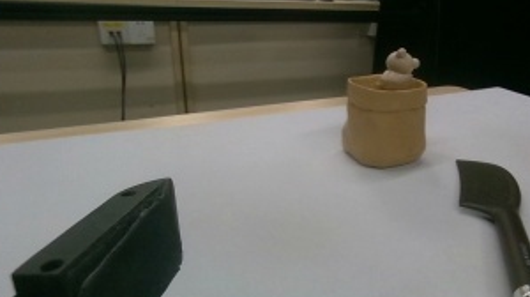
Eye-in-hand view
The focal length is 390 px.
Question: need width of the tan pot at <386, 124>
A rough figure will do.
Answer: About 7 cm across.

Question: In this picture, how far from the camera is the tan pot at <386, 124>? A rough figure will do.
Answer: 35 cm or so.

